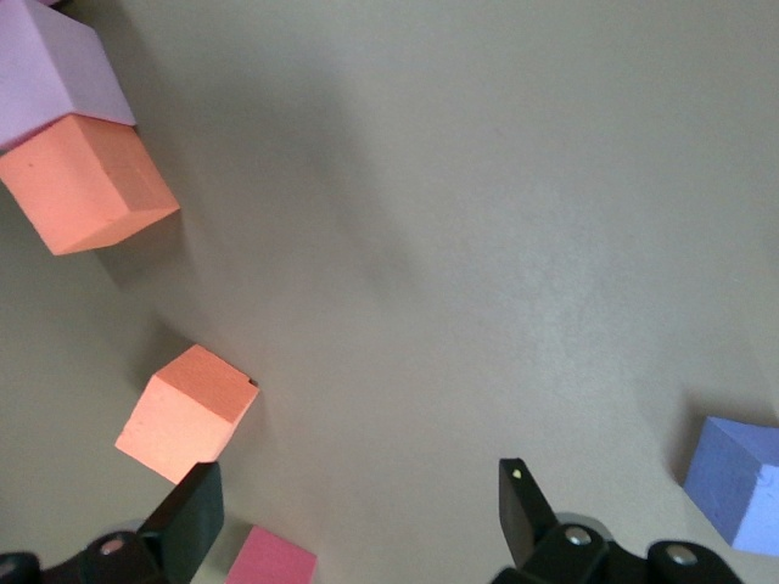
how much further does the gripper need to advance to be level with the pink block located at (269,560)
17.6 centimeters from the fingertips.
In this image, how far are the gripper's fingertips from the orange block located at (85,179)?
Something like 23.0 centimeters.
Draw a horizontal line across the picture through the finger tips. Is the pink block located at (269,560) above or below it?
The pink block located at (269,560) appears below the finger tips in the picture.
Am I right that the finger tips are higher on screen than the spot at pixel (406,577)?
Yes.
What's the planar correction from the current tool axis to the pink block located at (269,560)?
Move 8.1 centimeters left and 16.5 centimeters down.
